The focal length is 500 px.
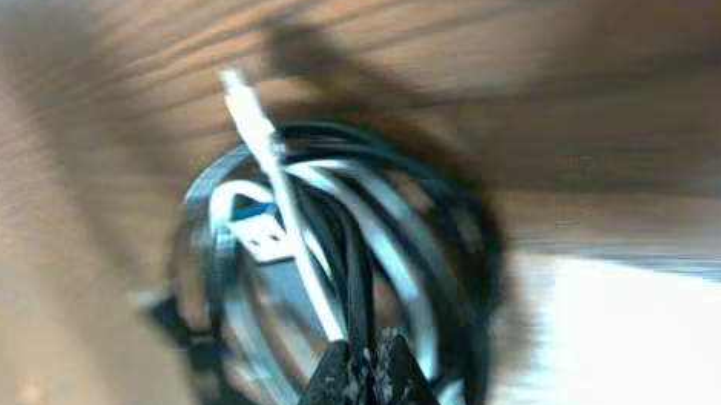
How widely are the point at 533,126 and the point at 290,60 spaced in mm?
67

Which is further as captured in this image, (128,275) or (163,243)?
(128,275)

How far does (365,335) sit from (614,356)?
5.2cm

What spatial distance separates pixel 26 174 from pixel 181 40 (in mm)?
246

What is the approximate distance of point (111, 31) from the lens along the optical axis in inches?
7.49

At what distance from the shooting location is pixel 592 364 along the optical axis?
10.8 cm

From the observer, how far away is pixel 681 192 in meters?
0.085

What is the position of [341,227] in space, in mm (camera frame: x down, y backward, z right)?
(6, -123, -5)

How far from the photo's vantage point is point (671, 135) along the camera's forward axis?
8.3 cm

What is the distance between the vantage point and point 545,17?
8.9cm

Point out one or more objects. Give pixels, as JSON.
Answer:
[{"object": "cables", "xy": [327, 241]}]

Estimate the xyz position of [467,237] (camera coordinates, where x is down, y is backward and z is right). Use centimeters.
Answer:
(0.8, -11.4, 2.4)

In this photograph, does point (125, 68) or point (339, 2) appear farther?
point (125, 68)

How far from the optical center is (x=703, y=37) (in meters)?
0.075

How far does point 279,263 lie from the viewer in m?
0.150

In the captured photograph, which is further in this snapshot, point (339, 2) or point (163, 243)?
point (163, 243)

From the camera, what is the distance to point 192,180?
0.189m
